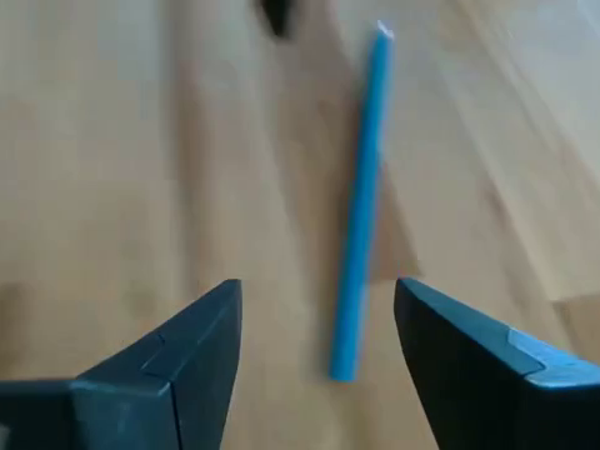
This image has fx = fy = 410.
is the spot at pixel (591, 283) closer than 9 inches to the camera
yes

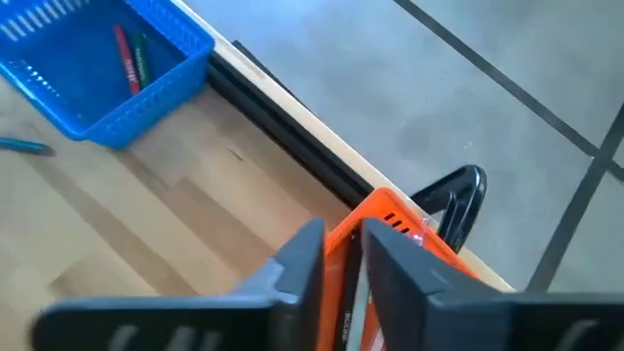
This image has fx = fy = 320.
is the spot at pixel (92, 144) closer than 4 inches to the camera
no

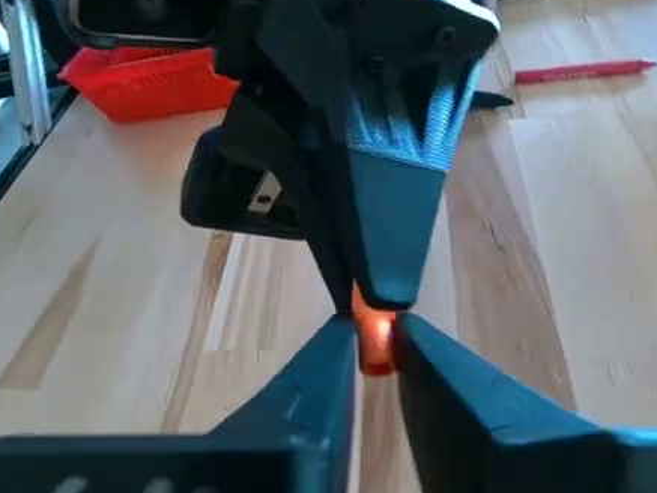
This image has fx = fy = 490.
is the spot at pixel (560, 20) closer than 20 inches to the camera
yes

